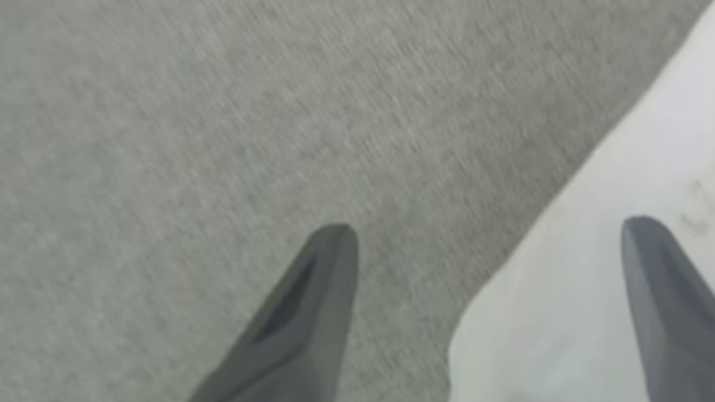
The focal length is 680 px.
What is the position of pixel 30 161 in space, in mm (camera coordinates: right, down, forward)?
(-80, -10, 193)

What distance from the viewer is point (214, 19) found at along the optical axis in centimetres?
17.9

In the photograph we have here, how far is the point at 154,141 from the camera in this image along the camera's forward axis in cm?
17.9

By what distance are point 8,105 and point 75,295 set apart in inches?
2.24

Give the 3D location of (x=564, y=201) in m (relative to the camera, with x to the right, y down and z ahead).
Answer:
(0.041, 0.000, 0.130)

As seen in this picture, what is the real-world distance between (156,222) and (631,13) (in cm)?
12.0

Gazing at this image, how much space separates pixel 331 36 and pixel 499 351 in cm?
8.4

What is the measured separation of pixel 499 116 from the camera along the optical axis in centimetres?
14.6

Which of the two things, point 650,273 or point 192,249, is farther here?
point 192,249

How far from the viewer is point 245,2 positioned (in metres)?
0.176

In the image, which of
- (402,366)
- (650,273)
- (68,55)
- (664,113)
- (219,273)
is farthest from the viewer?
(68,55)

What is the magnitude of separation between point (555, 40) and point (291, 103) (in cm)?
6.3

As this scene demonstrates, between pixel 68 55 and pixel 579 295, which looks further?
pixel 68 55

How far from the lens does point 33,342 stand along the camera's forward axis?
0.183 metres

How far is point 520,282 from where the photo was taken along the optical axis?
0.130 meters

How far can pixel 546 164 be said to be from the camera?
0.140 metres

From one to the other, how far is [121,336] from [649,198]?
0.124 meters

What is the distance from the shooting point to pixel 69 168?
7.41 inches

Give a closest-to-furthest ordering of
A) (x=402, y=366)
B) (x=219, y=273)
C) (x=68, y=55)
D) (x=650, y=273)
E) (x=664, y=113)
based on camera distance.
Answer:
(x=650, y=273)
(x=664, y=113)
(x=402, y=366)
(x=219, y=273)
(x=68, y=55)

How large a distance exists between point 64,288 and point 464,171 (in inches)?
4.02

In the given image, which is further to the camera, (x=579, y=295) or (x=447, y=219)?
(x=447, y=219)

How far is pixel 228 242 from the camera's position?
0.546 ft

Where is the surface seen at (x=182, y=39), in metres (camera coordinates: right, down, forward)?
(-0.042, -0.041, 0.182)
